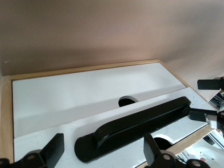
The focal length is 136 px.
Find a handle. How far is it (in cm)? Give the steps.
Position in the image: (136, 128)
Edge pixels: (127, 115), (138, 139)
Size in the image = sqrt((138 - 127)^2 + (139 - 115)^2) = 26 px
Actual size: about 3.6 cm
Distance from the camera = focal length * actual size / size in the image = 136 * 3.6 / 26 = 18.8 cm
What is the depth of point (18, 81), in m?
0.216
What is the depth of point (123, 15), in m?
0.237
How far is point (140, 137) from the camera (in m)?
0.186
